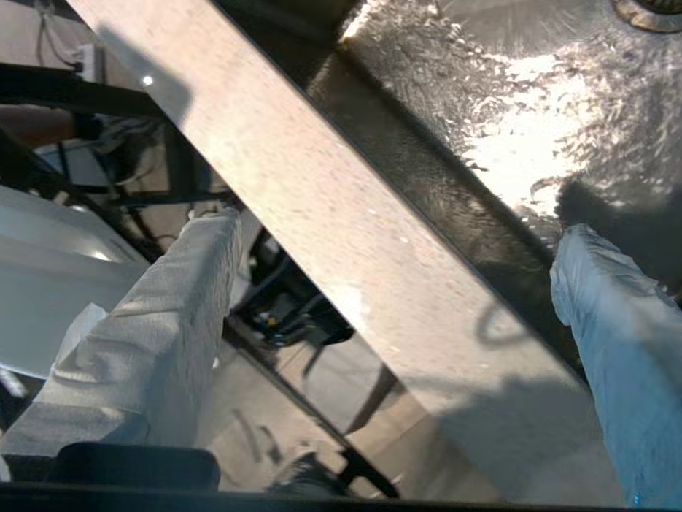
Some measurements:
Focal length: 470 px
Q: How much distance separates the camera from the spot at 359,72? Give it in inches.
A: That's 22.7 inches.
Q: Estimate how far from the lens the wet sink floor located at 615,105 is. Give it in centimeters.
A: 47.7 centimeters, roughly.
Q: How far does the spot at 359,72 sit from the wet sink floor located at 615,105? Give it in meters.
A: I get 0.288 meters.
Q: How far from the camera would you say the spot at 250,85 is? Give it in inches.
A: Close to 15.0 inches.
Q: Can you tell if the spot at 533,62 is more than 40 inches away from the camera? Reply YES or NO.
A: NO
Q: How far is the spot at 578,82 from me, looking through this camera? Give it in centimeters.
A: 48.9 centimeters.
